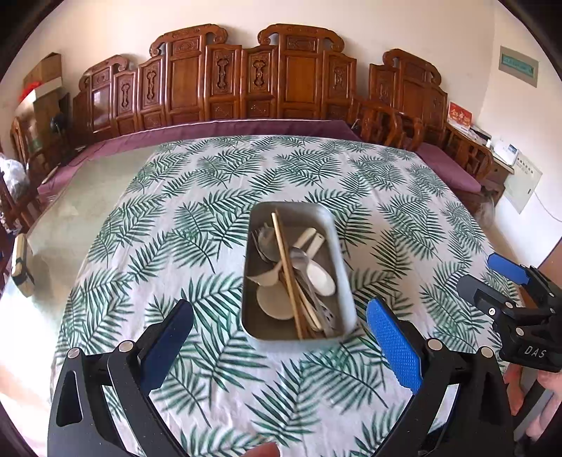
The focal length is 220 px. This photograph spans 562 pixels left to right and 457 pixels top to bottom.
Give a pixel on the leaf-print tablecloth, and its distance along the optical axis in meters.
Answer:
(211, 197), 0.420 meters

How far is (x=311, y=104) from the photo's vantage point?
3.676 ft

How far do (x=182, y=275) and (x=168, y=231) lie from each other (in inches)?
4.10

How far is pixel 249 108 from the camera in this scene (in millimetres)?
1114

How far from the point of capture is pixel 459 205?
0.485m

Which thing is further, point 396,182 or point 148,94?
point 148,94

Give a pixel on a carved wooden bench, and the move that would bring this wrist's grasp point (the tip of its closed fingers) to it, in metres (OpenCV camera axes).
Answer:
(245, 80), offset (-0.209, -0.971, 0.883)

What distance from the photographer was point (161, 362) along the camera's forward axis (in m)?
0.073

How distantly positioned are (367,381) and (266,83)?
1.381 meters

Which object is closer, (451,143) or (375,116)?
(375,116)

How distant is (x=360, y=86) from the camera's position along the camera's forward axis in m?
1.072

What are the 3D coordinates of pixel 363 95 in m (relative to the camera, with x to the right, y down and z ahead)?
(0.542, -0.940, 1.105)

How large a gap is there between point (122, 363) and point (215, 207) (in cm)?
36.6

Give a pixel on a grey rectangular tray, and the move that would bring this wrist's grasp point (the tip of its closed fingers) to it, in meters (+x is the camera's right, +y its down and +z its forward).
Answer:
[336, 243], offset (0.077, -0.029, 0.160)

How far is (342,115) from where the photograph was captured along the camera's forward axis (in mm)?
1165

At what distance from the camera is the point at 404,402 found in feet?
0.584

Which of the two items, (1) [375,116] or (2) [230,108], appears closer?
(1) [375,116]

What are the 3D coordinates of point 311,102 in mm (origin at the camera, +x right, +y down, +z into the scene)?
(188, -827, 1110)

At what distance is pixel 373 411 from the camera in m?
0.175

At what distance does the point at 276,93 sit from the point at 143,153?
0.872 metres

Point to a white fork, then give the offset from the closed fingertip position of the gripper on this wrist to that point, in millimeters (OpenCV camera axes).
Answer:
(266, 277), offset (-17, 13, 139)
